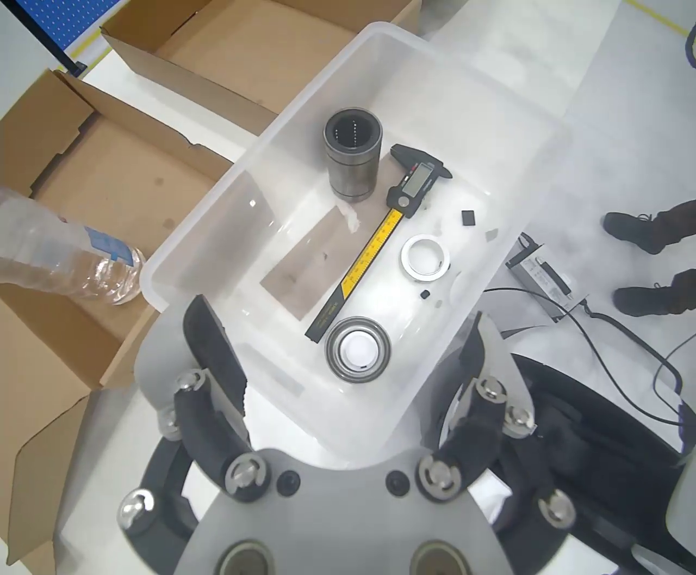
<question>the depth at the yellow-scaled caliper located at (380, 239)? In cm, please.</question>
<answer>The camera is 26.8 cm from the yellow-scaled caliper located at (380, 239).</answer>
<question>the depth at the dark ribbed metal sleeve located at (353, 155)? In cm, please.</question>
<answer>The camera is 21.4 cm from the dark ribbed metal sleeve located at (353, 155).</answer>
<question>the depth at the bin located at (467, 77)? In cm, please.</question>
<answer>The camera is 20.2 cm from the bin located at (467, 77).</answer>
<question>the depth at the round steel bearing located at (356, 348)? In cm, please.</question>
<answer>The camera is 25.1 cm from the round steel bearing located at (356, 348).</answer>
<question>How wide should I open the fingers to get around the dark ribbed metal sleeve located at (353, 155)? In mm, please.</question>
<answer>My estimate is 46 mm.</answer>
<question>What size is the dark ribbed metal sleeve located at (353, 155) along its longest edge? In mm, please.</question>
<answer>85 mm, roughly.</answer>
